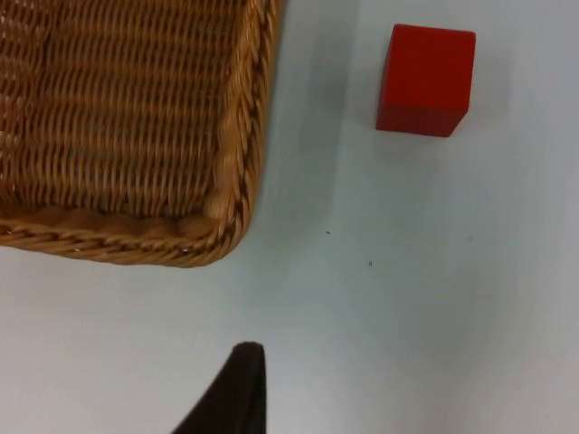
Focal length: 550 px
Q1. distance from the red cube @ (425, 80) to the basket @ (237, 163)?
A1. About 12.2 cm.

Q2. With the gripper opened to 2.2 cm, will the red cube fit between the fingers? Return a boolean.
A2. false

